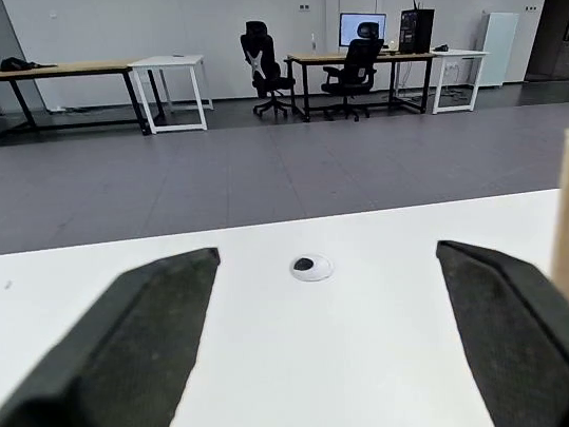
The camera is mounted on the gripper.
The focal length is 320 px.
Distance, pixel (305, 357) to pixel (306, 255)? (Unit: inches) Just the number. 6.8
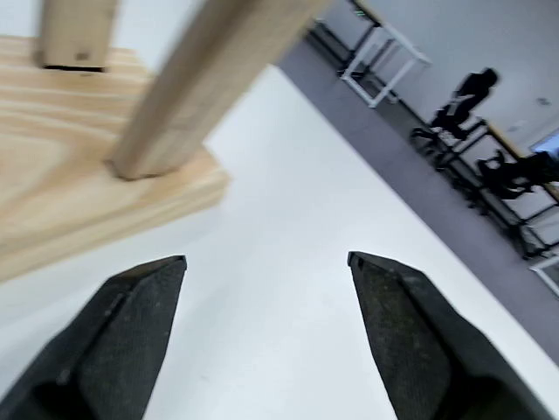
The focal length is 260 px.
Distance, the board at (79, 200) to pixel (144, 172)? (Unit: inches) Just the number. 1.3
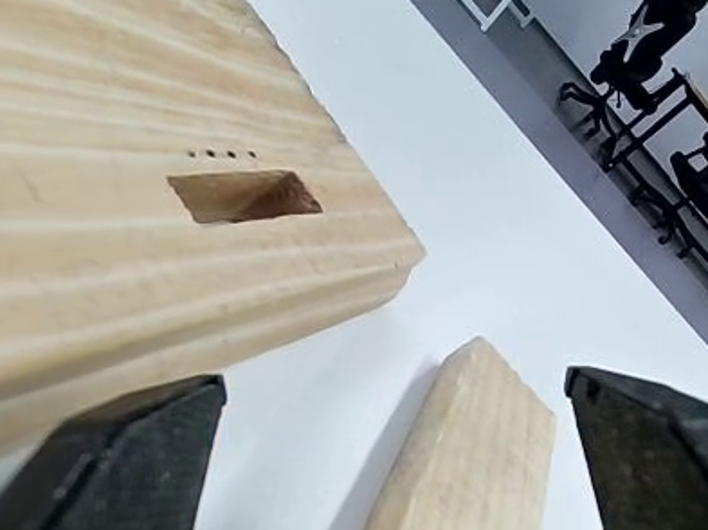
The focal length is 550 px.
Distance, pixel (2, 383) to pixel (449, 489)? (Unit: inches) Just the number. 3.8
